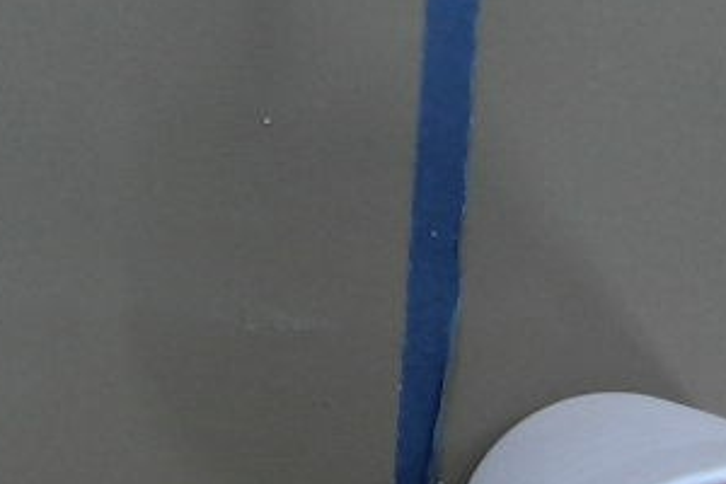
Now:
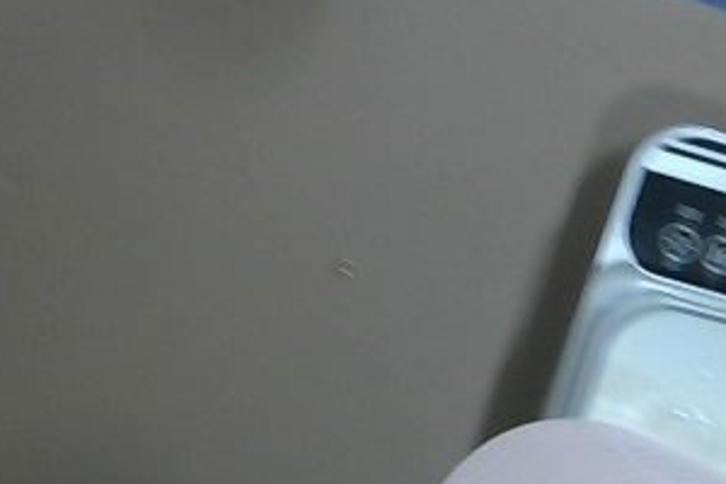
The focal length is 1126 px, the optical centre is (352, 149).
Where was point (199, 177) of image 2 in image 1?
out of view
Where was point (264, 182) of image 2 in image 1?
out of view
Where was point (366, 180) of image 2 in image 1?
out of view
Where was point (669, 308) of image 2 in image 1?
out of view
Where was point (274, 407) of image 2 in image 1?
out of view
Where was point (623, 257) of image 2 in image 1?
out of view
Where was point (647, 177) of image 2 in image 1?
out of view
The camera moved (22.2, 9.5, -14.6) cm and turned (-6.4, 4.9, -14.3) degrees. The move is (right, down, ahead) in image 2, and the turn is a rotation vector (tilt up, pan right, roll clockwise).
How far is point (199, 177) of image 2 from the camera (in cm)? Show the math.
Match in image 1: out of view, so can't triangulate
Depth ≈ 38.0 cm
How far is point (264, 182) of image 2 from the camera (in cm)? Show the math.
Match in image 1: out of view, so can't triangulate
Depth ≈ 38.2 cm
